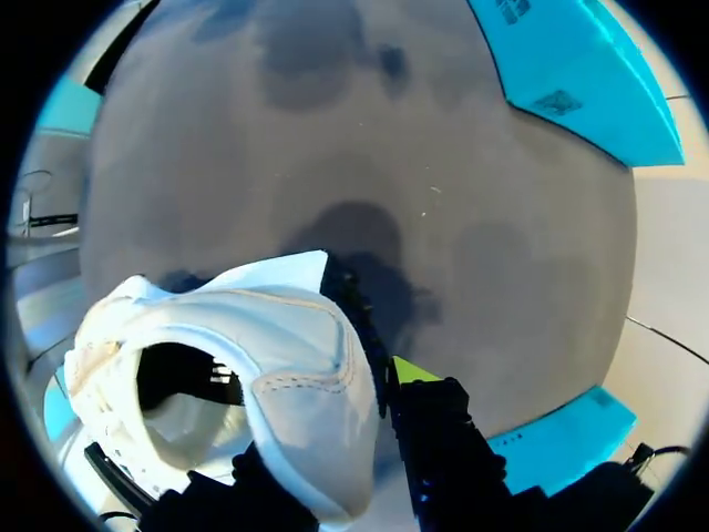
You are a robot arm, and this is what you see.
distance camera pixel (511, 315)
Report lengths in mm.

Around 196 millimeters.

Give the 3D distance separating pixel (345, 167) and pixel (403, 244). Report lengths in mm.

They're about 73 millimeters apart.

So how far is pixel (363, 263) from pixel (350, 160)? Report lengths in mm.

I'd say 80 millimeters.

